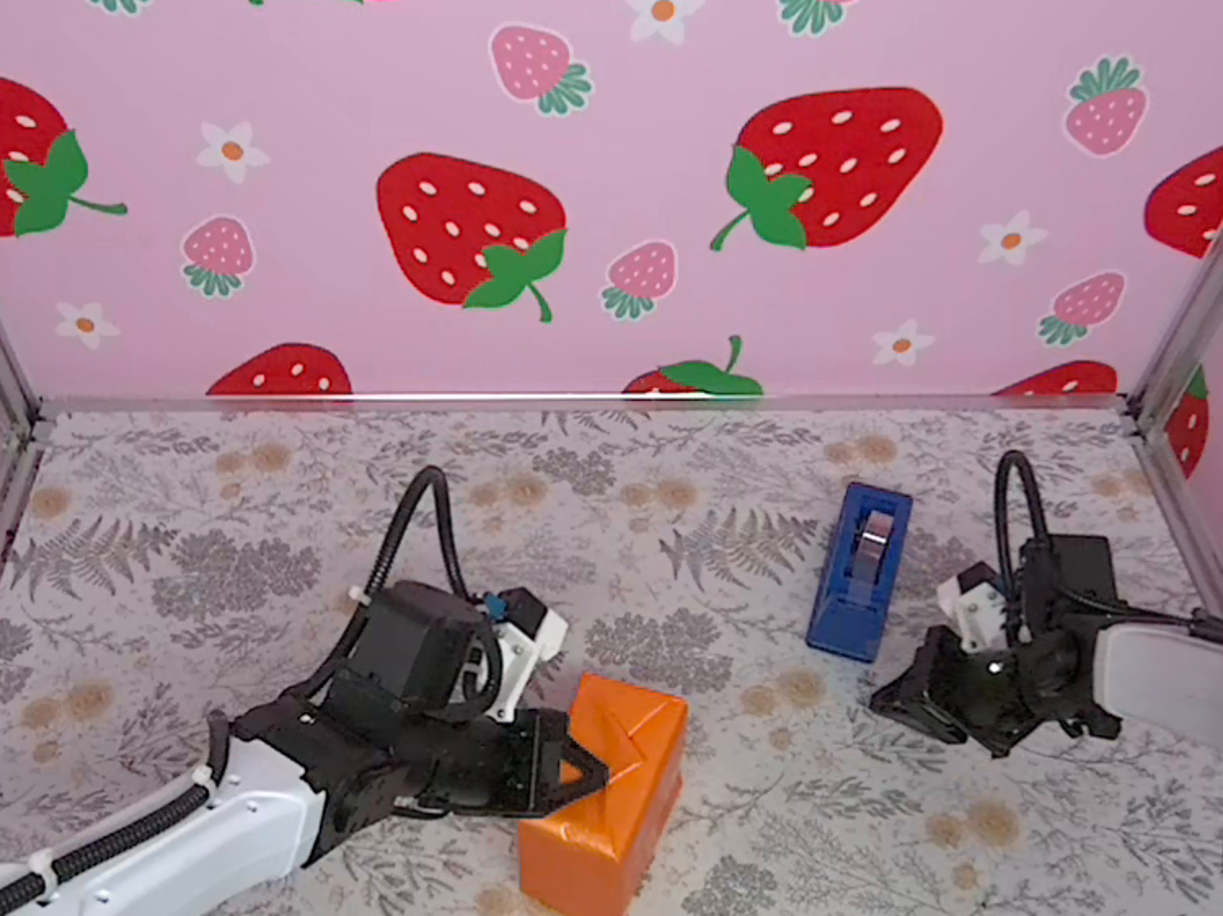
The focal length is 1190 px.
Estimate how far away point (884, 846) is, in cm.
93.5
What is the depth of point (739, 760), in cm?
98.5
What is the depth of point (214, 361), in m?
1.23
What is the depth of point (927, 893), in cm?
90.9
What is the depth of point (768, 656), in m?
1.05
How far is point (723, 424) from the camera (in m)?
1.23
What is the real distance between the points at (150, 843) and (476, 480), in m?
0.69
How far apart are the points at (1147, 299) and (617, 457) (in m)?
0.55
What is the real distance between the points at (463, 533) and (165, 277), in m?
0.38
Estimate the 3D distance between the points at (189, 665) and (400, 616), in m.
0.44
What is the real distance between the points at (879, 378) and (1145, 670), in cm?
61.5
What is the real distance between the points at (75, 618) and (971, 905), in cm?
79.1
